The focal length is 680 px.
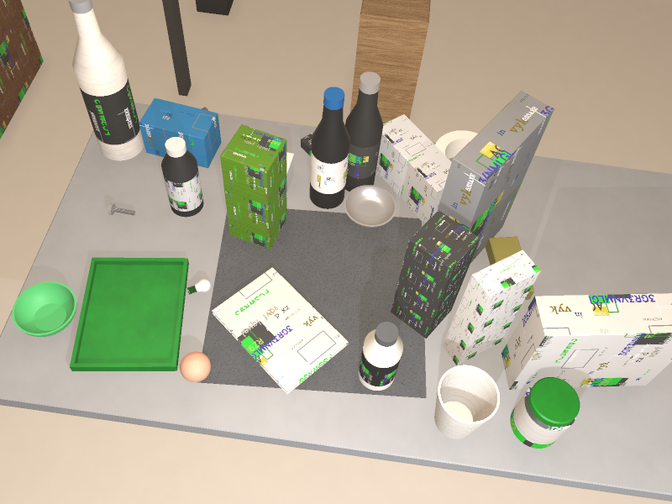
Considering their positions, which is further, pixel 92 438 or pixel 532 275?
pixel 92 438

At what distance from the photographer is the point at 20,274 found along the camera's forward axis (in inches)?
78.23

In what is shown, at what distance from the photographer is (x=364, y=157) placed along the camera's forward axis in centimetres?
110.1

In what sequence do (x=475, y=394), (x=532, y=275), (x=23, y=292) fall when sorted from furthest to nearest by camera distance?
(x=23, y=292)
(x=475, y=394)
(x=532, y=275)

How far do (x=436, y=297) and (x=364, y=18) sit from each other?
4.214ft

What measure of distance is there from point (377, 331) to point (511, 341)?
0.715ft

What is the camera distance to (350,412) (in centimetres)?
95.4

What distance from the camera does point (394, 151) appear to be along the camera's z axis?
1121 millimetres

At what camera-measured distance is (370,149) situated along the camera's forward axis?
1090 mm

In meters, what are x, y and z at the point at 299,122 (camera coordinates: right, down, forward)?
(-0.128, -0.456, 2.396)

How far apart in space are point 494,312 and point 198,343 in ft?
1.399

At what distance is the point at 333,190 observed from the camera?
1114 millimetres

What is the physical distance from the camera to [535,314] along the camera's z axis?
2.886 feet

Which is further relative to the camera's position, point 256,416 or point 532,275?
point 256,416

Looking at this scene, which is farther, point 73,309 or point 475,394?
point 73,309

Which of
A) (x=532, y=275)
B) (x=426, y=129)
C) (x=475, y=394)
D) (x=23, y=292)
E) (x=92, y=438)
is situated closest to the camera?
(x=532, y=275)

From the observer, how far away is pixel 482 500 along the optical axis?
170.1 cm

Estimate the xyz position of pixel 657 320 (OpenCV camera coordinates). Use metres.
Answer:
(0.410, 0.087, 0.870)

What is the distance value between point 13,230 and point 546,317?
1.741 meters

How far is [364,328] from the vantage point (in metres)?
1.030

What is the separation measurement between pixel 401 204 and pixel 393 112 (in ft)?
3.823

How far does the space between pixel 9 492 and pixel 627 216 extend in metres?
1.517

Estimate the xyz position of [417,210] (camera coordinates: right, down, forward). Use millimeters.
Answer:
(136, -70, 1147)
